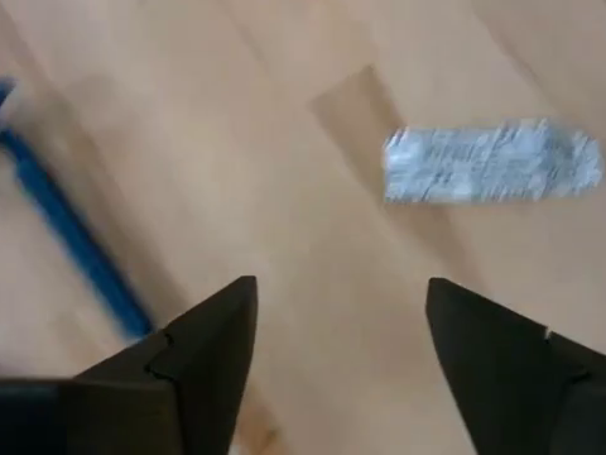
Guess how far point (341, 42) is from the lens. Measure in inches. 6.9 in
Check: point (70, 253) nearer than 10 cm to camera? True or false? False
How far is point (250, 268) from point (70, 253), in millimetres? 70 mm
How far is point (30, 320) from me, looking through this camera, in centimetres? 16.3 cm
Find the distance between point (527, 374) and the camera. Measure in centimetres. 6.4 cm
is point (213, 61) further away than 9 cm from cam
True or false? True
